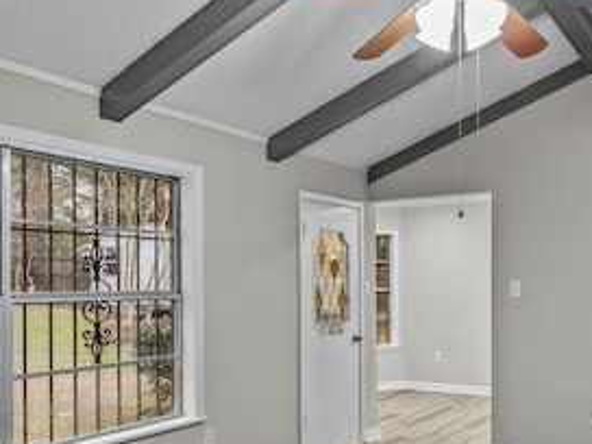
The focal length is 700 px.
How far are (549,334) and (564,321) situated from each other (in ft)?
0.49

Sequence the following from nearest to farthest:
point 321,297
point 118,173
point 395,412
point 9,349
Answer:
point 9,349 → point 118,173 → point 321,297 → point 395,412

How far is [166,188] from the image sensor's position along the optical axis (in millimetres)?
4196

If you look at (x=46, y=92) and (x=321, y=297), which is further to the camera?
(x=321, y=297)

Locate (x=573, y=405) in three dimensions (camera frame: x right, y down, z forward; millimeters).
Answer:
(1989, 1318, 4785)

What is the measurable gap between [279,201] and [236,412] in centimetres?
146

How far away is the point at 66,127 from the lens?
138 inches

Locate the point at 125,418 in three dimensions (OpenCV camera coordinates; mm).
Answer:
(-937, 1095, 3866)

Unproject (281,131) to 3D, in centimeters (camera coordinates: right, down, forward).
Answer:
(-8, -59, 475)

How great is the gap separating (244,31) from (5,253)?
1483mm

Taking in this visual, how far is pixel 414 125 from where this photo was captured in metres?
5.23

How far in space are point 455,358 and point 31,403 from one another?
551cm

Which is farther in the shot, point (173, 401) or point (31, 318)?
point (173, 401)

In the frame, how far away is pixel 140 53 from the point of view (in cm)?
346

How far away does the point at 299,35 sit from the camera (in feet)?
11.9

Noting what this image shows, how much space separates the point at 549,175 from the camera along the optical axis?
502 cm

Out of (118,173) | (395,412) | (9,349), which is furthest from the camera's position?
(395,412)

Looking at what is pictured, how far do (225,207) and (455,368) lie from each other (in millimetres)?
4548

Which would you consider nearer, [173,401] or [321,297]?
[173,401]

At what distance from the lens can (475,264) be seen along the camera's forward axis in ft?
25.7

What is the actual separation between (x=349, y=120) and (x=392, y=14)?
994 mm

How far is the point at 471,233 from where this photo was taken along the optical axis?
791 cm

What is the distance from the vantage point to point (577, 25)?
3.89 metres
